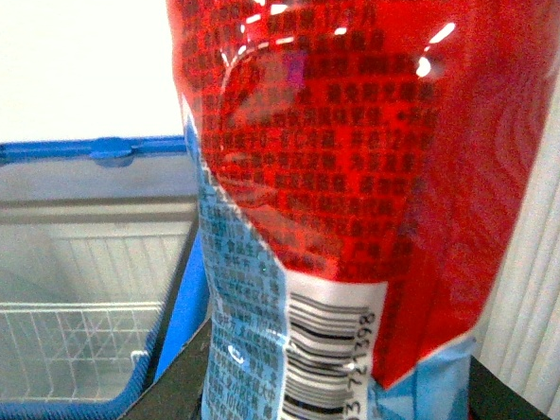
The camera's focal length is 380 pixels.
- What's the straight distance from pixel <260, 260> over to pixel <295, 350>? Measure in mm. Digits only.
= 15
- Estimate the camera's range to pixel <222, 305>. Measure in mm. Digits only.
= 68
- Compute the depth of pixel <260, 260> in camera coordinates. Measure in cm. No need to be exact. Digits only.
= 6
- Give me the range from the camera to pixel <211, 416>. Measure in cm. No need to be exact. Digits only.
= 7
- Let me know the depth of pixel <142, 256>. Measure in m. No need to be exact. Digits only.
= 0.68
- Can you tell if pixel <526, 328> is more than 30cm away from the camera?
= yes
